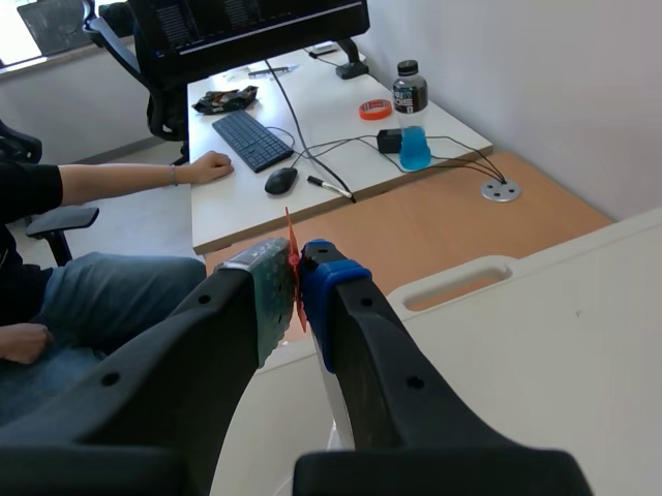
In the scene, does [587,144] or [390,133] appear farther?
[390,133]

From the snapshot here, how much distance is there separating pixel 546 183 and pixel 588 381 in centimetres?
58.5

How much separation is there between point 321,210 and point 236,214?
19.2 cm

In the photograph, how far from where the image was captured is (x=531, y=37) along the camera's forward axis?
70.8 centimetres

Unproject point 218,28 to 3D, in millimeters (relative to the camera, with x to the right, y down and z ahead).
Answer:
(-318, -584, 1076)

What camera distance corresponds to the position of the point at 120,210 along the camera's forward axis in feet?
8.260

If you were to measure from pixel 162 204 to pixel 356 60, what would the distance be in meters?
1.596

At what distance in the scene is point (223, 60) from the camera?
112.7 centimetres

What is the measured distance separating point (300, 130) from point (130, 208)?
5.915 ft

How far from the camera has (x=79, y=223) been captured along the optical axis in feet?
3.730

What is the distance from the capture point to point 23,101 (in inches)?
104.00

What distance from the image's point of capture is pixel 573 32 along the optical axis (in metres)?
0.619

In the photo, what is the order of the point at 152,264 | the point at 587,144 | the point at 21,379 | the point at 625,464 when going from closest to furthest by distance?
the point at 625,464 → the point at 587,144 → the point at 21,379 → the point at 152,264

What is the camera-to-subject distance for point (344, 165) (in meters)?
0.956

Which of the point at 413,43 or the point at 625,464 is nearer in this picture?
the point at 625,464

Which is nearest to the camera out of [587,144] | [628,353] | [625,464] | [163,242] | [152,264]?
[625,464]

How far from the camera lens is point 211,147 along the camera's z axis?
46.67 inches

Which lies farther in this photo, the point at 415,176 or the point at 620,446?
the point at 415,176

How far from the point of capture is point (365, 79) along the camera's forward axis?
134.1cm

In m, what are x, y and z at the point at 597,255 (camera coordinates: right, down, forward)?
(0.231, 0.009, 0.356)

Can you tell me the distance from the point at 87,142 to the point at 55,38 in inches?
27.45

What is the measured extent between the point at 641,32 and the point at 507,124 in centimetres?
34.1

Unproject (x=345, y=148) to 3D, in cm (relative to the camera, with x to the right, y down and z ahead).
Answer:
(2.2, -24.4, 101.4)
